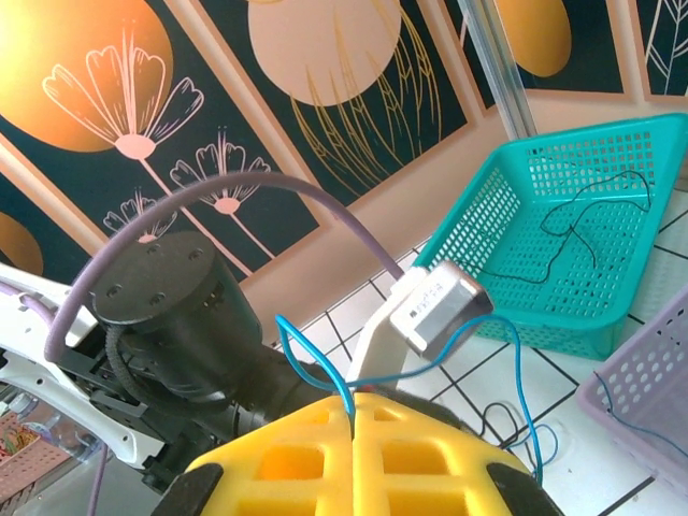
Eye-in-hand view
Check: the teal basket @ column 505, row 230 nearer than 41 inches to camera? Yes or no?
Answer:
yes
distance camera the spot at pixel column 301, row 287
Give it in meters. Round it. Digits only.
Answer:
0.85
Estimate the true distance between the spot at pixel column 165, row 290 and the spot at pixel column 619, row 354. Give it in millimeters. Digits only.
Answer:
365
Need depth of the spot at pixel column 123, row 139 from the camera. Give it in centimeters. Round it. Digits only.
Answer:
66
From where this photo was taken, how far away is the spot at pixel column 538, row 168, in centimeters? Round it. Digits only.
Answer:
67
